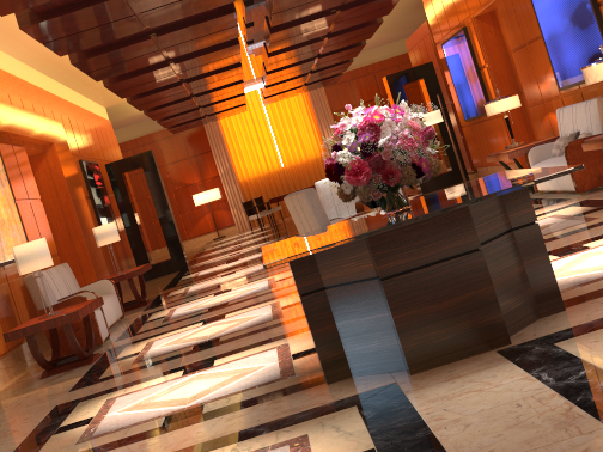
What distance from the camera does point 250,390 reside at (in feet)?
20.2

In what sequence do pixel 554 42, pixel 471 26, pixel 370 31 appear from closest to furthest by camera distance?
pixel 554 42 → pixel 471 26 → pixel 370 31

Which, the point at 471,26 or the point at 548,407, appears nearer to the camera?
the point at 548,407

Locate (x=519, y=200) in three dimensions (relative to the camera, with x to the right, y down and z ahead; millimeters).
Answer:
(1147, -137, 5653)

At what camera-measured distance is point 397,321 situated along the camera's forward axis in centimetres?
524

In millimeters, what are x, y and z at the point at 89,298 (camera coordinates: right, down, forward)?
(-2338, 796, 11592)

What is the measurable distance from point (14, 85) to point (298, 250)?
36.9ft

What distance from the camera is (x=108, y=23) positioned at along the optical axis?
11.3 m

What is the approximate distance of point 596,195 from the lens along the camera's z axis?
11.0 m

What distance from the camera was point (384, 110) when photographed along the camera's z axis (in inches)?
225

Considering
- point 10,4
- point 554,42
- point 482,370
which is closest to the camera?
point 482,370

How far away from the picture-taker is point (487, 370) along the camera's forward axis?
4.89m

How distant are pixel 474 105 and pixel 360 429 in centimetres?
1401

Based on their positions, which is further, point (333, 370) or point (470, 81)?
point (470, 81)

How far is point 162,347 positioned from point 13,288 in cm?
300

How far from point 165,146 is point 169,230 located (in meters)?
11.8

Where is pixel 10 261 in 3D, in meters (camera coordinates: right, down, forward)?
(-3.25, 0.39, 11.71)

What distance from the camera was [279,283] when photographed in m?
12.0

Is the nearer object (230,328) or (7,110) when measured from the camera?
(230,328)

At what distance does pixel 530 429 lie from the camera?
3.81 m

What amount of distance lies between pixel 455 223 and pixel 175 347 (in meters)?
4.52

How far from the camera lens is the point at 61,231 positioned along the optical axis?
16.3 metres

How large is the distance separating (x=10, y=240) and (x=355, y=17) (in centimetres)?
755
